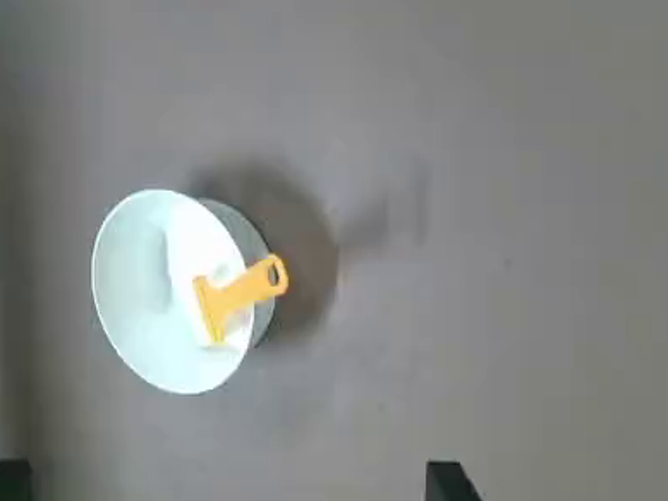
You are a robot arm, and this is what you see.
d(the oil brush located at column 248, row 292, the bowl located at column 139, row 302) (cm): 11.2
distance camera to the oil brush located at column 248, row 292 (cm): 33.6
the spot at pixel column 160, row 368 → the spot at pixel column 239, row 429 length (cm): 6.9
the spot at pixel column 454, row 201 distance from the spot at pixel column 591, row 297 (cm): 7.7
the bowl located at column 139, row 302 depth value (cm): 41.4
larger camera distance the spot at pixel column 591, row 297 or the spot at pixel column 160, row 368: spot at pixel column 160, row 368
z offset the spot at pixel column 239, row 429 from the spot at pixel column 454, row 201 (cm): 8.9
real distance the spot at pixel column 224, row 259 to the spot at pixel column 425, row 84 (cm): 15.9
